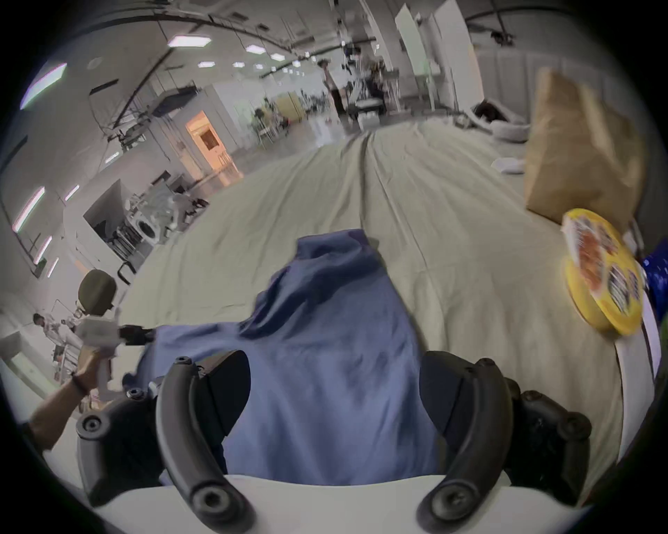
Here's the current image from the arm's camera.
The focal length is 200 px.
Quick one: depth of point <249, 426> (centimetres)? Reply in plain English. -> The distance between the lens and point <249, 426> is 16.7 centimetres.
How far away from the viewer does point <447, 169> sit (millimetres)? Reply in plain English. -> The camera sees point <447, 169> at a depth of 325 millimetres.
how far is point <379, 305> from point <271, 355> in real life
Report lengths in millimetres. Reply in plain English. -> Between point <271, 355> and point <379, 305>, the distance is 141 millimetres.
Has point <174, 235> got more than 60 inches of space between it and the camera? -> no
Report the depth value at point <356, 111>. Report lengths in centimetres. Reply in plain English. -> The z-distance from the camera to point <356, 111> is 291.5 centimetres.
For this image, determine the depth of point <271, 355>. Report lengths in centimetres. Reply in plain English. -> The depth of point <271, 355> is 21.8 centimetres.
